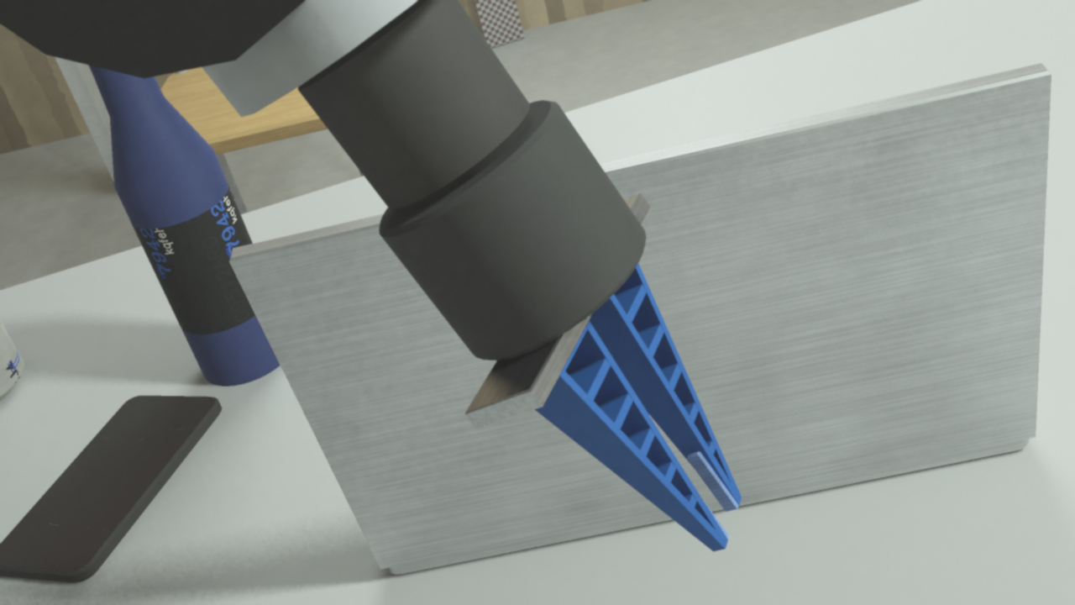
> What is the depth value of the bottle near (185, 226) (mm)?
697 mm
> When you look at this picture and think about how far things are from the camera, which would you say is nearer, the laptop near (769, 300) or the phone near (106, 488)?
the laptop
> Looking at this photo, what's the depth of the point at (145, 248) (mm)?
714 mm
